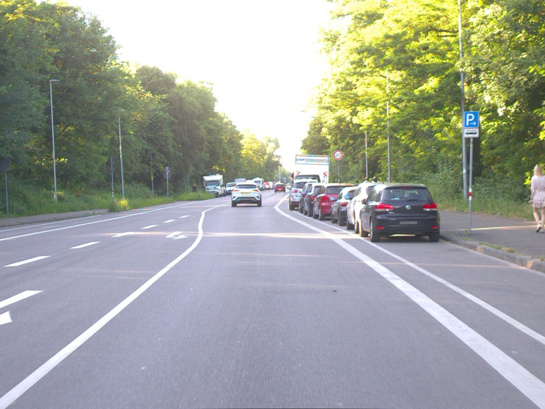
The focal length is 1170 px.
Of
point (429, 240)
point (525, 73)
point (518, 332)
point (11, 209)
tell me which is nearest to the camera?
point (518, 332)

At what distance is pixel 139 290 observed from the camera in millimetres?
16447

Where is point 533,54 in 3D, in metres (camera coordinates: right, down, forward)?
(8.57, -4.88, 38.21)

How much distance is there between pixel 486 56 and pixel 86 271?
26.4m

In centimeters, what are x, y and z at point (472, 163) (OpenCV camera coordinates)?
(842, -174, 4909)

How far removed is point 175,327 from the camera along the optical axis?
40.4 ft

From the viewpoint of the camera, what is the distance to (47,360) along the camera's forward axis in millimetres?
10044

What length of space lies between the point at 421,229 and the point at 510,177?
1806 cm

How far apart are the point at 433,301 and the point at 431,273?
14.8 ft

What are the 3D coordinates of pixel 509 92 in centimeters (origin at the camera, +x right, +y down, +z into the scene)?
(764, -356, 3747)

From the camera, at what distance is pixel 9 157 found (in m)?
64.0

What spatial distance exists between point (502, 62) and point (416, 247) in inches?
515

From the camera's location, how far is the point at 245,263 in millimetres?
21446

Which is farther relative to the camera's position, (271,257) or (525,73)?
(525,73)

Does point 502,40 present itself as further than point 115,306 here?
Yes

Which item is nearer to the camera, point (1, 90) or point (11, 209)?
point (1, 90)

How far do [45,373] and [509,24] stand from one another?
101ft

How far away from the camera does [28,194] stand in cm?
6692

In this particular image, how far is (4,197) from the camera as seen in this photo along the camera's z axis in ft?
208

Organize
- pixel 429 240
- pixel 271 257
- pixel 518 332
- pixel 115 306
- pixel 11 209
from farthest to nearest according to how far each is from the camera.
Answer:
pixel 11 209 > pixel 429 240 > pixel 271 257 > pixel 115 306 > pixel 518 332

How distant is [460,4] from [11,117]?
23.9 metres

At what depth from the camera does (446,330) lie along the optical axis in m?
12.1

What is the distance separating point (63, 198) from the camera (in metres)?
74.4
